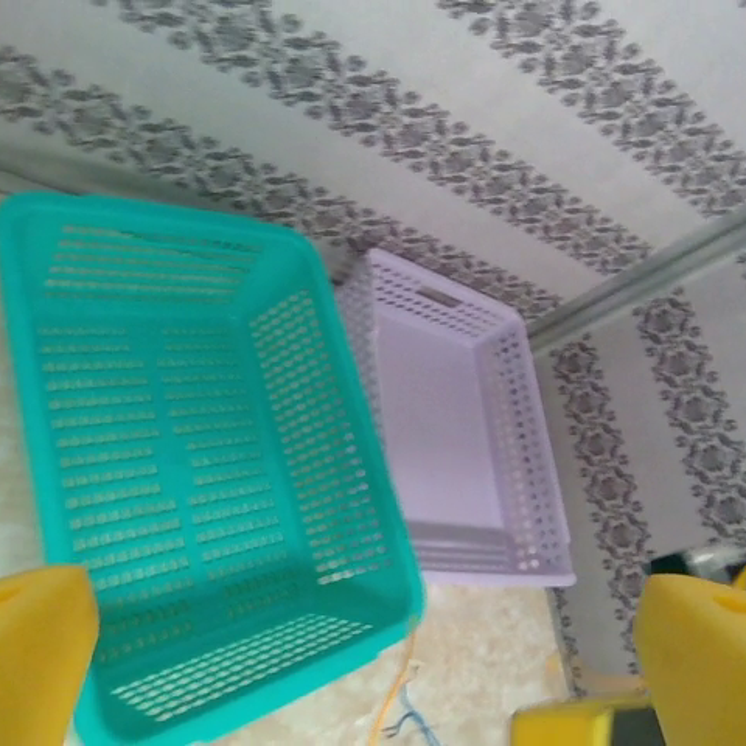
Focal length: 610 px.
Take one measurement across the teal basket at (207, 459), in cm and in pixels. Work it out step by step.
Real span ≈ 35.8 cm
Edge pixels: (170, 207), (259, 715)
Apparent span = √((259 − 170)² + (715 − 207)²) = 516 px
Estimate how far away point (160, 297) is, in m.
0.530
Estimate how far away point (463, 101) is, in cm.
52.1
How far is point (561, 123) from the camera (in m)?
0.554
